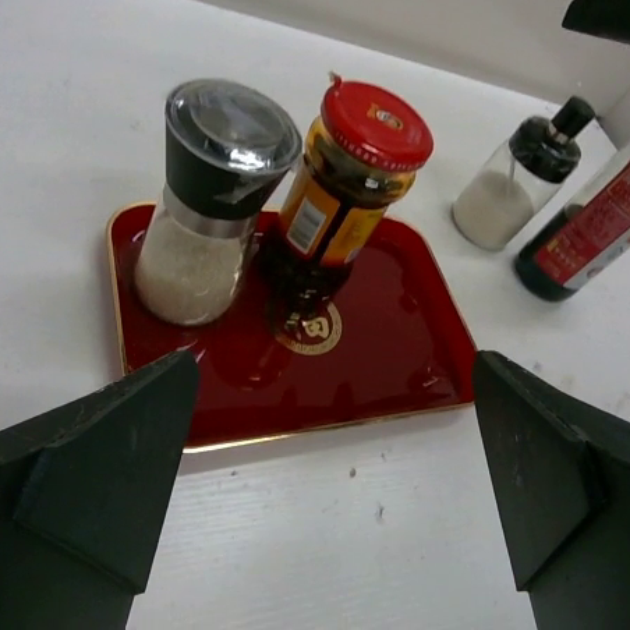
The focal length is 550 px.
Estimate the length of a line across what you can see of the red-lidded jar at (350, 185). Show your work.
True size ≈ 15.0 cm
Opposite edges: (296, 309), (391, 94)
Size in the image = sqrt((391 - 296)^2 + (309 - 94)^2) = 235 px
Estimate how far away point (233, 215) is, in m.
0.260
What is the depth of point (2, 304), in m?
0.290
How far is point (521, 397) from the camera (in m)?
0.107
